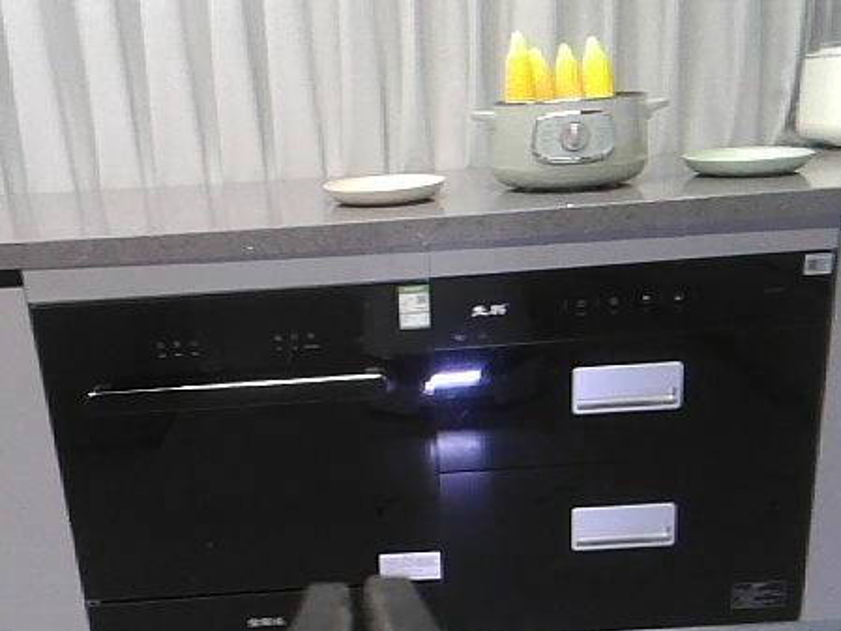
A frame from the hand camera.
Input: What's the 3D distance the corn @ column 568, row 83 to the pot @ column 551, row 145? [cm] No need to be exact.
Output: 21
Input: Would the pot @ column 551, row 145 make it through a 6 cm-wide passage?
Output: No
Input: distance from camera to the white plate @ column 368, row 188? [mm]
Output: 1554
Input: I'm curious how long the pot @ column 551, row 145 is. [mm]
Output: 232
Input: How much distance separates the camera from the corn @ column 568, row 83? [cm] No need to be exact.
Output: 153
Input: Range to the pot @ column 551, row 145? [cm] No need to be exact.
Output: 138
